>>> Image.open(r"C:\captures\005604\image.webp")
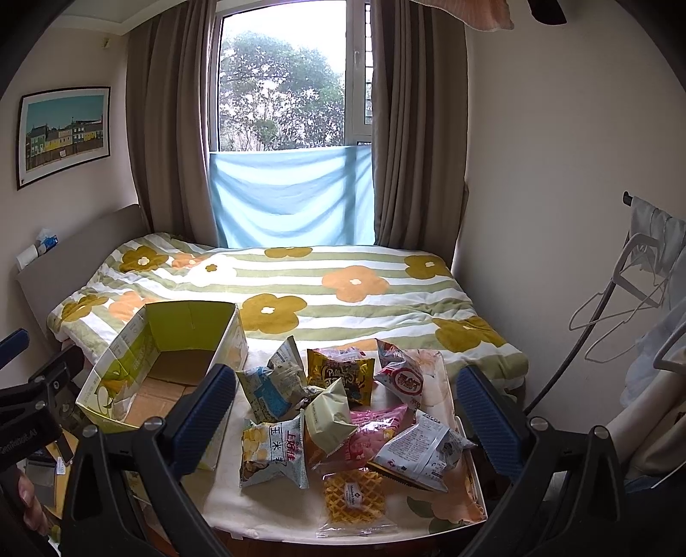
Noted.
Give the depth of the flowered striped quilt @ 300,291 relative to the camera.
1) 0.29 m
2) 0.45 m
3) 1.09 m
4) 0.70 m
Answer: 3) 1.09 m
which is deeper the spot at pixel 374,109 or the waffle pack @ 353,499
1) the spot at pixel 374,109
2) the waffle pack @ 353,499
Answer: 1) the spot at pixel 374,109
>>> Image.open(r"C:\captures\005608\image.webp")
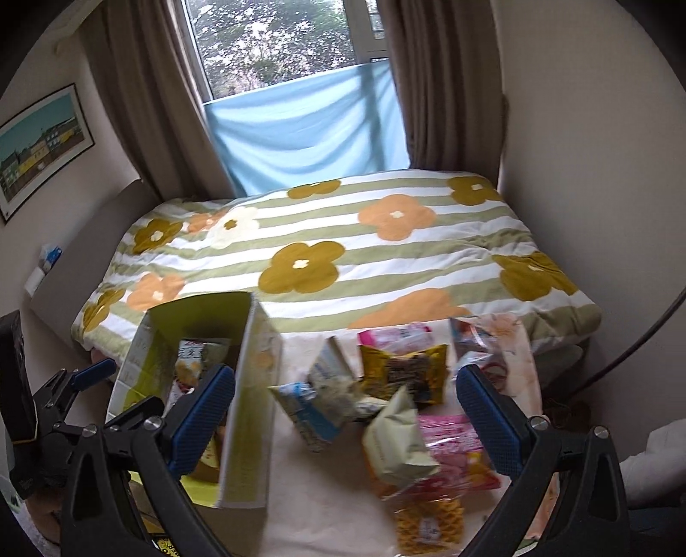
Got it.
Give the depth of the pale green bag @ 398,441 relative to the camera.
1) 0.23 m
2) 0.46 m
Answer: 1) 0.23 m
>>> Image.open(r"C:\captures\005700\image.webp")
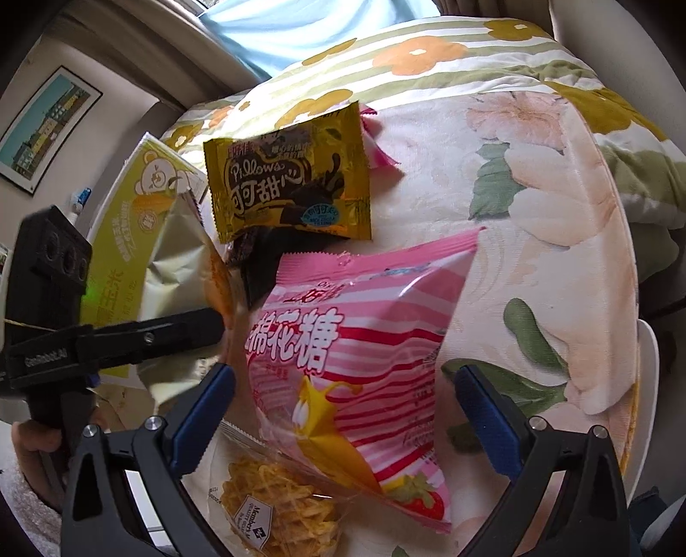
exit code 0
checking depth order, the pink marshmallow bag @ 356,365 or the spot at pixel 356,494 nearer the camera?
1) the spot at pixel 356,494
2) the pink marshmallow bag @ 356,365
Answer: 2) the pink marshmallow bag @ 356,365
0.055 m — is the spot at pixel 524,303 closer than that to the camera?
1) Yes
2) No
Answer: 2) No
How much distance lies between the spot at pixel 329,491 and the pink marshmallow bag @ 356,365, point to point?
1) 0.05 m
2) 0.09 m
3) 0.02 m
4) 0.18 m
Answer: 2) 0.09 m
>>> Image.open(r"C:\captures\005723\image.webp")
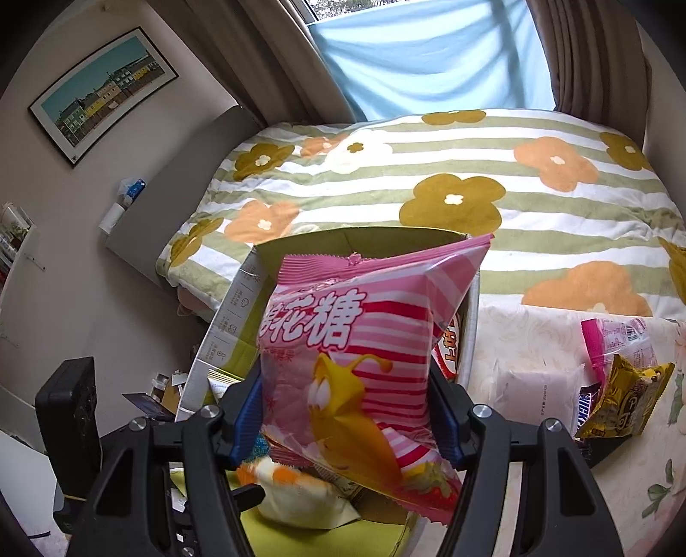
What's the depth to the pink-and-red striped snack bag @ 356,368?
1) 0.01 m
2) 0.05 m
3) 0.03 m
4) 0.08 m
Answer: 4) 0.08 m
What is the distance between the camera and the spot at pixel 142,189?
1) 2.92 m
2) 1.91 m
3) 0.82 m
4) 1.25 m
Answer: 3) 0.82 m
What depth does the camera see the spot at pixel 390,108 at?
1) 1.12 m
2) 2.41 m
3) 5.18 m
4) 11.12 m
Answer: 1) 1.12 m
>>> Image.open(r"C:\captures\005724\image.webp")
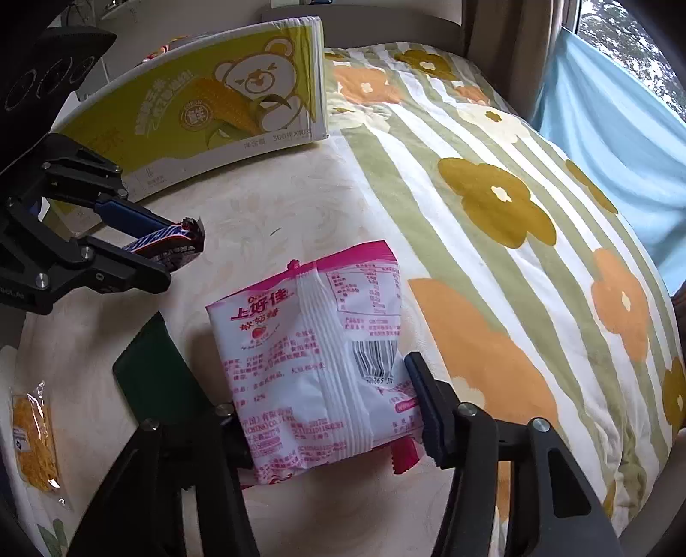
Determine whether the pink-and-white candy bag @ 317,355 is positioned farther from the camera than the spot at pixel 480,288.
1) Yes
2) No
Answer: 2) No
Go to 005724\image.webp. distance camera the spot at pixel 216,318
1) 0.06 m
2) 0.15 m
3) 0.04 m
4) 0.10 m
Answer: 4) 0.10 m
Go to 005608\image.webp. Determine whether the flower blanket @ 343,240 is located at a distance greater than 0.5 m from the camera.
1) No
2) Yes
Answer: 2) Yes
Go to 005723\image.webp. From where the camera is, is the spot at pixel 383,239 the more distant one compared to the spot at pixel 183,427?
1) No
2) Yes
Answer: 2) Yes
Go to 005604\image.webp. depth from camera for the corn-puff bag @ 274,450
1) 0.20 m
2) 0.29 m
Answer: 2) 0.29 m
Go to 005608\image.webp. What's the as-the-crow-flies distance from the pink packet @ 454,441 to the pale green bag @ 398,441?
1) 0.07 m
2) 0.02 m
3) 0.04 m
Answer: 1) 0.07 m
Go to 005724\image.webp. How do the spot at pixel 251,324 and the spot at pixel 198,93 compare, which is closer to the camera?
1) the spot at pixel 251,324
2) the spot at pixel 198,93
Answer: 1) the spot at pixel 251,324
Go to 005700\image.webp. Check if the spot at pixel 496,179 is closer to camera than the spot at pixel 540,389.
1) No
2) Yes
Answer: 1) No
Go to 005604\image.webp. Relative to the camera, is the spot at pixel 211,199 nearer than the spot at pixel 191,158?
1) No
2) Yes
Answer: 1) No
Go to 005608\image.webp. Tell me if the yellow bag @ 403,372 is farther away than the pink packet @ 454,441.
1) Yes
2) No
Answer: 1) Yes
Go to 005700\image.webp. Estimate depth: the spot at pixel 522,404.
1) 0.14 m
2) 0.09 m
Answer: 2) 0.09 m
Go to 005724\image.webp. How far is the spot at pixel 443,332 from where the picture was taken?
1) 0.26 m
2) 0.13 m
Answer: 1) 0.26 m
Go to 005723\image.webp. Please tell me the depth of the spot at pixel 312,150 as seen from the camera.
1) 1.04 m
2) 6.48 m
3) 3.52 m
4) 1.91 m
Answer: 1) 1.04 m
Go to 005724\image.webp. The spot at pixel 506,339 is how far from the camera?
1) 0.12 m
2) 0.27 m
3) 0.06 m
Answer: 2) 0.27 m
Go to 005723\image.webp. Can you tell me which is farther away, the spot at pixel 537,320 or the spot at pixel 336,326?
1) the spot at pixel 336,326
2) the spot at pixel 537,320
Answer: 2) the spot at pixel 537,320
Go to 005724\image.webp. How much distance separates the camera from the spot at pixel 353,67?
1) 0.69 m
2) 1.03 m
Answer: 1) 0.69 m
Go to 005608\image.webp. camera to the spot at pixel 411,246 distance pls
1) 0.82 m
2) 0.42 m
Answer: 1) 0.82 m
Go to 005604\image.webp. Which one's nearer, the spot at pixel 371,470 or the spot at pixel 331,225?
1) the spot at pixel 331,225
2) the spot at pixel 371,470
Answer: 2) the spot at pixel 371,470
